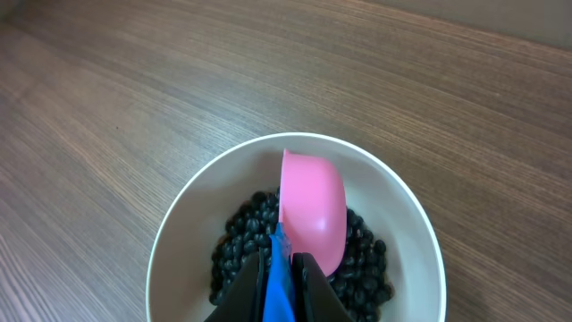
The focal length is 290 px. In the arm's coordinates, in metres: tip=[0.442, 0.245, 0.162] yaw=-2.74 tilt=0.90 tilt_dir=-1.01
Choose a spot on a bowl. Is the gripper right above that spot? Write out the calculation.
Bowl: at (241, 173)
Spot straight below the gripper: (321, 289)
Gap right in the picture ~ -0.050 m
Gap up in the picture ~ 0.077 m
Picture right, in the arm's axes = (cos(yaw), sin(yaw)) = (cos(-2.74), sin(-2.74)) = (-0.920, -0.391)
Picture up, in the arm's axes = (-sin(yaw), cos(yaw)) = (0.391, -0.920)
Move = gap right * picture right + gap up * picture up = -0.050 * (-0.920, -0.391) + 0.077 * (0.391, -0.920) = (0.076, -0.051) m
Goal = tip + move = (0.442, 0.245) + (0.076, -0.051) = (0.518, 0.194) m
Distance to move = sqrt(0.076**2 + (-0.051)**2) = 0.092 m
Lined up (within 0.02 m)? 0.092 >= 0.02, so no
